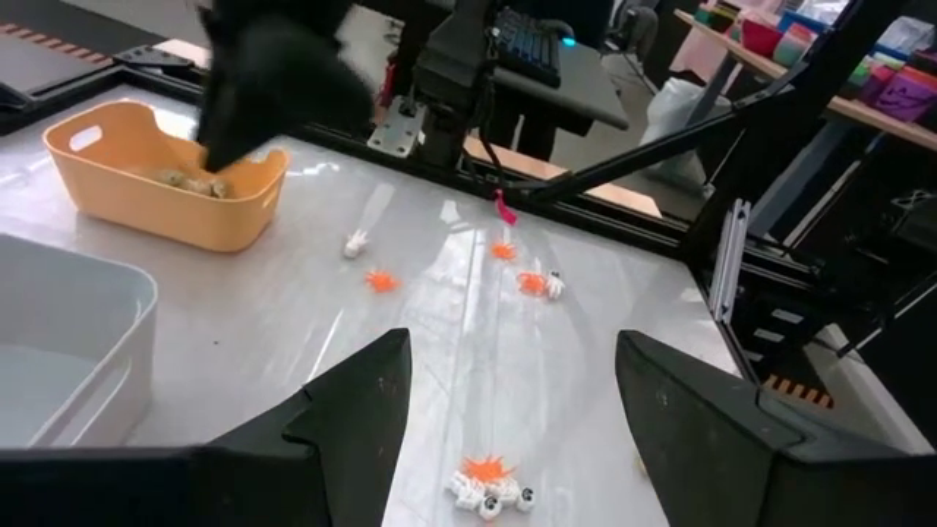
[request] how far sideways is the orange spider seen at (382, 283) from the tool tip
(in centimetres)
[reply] Left 8.9 cm.
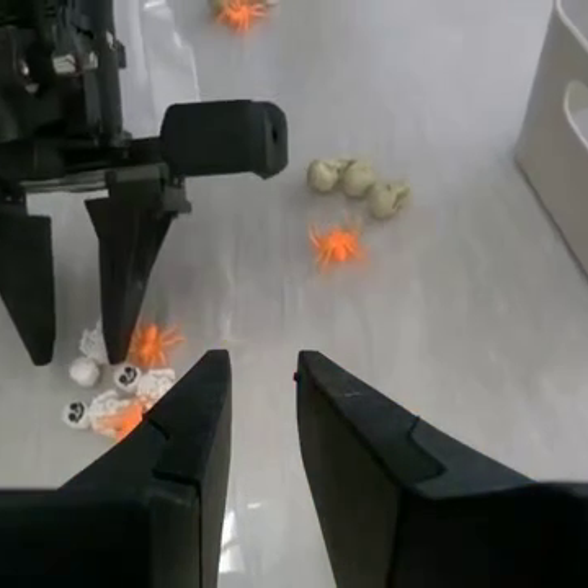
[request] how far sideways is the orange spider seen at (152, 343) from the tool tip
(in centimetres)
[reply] Left 4.4 cm.
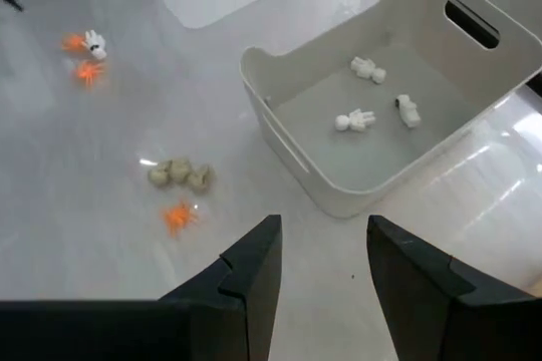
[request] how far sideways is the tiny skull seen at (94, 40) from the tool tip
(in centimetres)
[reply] Left 21.8 cm.
